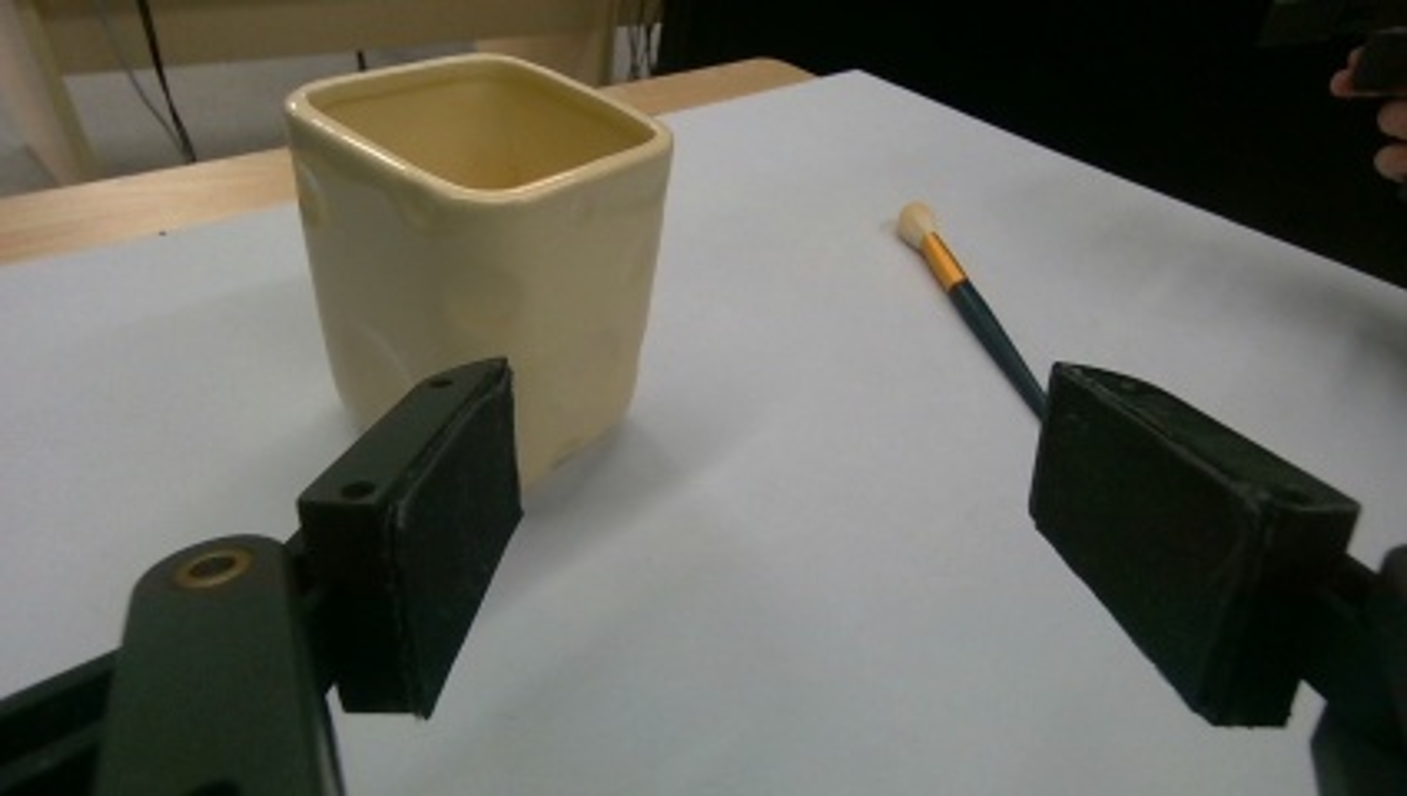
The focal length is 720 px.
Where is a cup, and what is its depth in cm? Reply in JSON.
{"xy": [482, 174], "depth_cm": 24.8}
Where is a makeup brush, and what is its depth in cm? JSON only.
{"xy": [917, 217], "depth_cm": 42.5}
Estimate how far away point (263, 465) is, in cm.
23.4
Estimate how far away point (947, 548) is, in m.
0.258
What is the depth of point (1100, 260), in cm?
45.7
